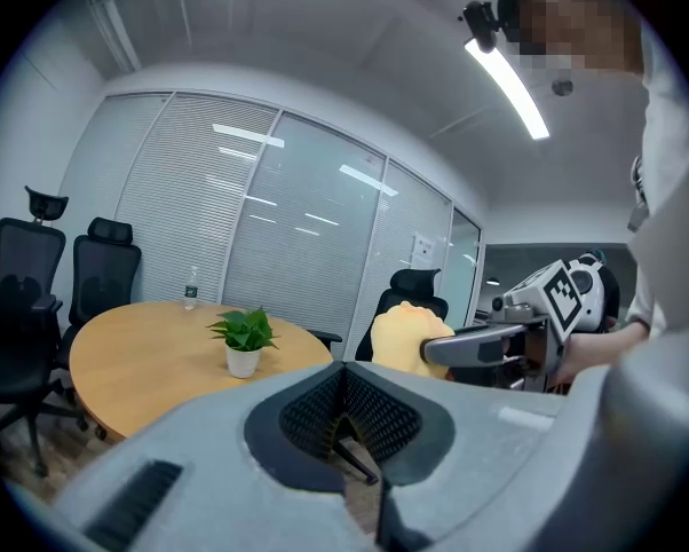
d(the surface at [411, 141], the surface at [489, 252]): 243 cm
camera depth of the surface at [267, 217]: 120 cm
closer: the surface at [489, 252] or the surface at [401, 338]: the surface at [401, 338]
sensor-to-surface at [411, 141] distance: 176 cm
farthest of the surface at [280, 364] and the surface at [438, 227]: the surface at [438, 227]
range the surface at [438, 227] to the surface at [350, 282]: 138 cm
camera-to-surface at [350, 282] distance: 151 cm
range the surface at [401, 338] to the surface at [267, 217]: 131 cm
